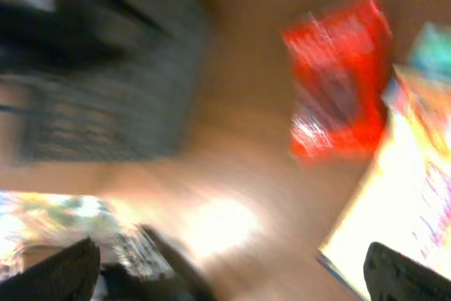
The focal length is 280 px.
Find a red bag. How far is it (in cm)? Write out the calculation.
Pixel: (338, 44)
Edges: (296, 82), (387, 76)
Size in the image = √((387 - 296)² + (82 - 76)²) = 91 px
Physical size ≈ 10.2 cm
Distance from the camera = focal length · physical size / size in the image = 280 · 10.2 / 91 = 31.4 cm
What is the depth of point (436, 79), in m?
0.260
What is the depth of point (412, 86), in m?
0.276
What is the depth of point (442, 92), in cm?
25.5
